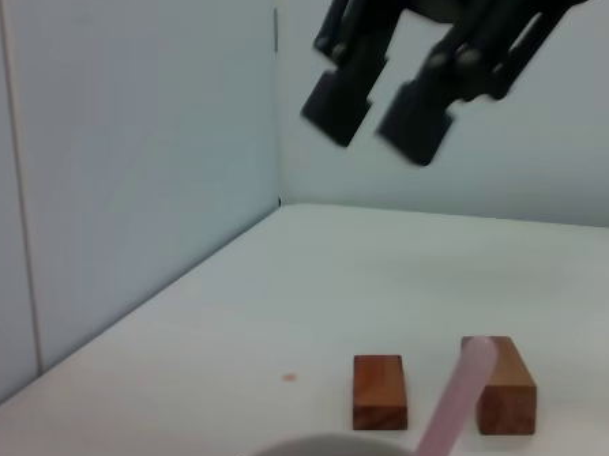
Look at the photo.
### What distance is the spot at pixel (14, 95) from the camera at? Roughly is fine.
about 502 mm

### How far away does the spot at pixel (134, 396) sit from the point where this was shot? Roughly is fine.
about 510 mm

### What's the straight distance from the spot at pixel (277, 332) over to the spot at pixel (470, 331)? Roughly is fine.
about 136 mm

### Please tell me the depth of the spot at pixel (526, 277) as seen from the camera. Roughly is fine.
about 681 mm

### Roughly how much farther back than the spot at pixel (225, 430) is the spot at pixel (293, 91)? Roughly is fine.
about 424 mm

### What's the distance from my viewpoint to the spot at pixel (277, 332)? Roughly is fine.
about 591 mm

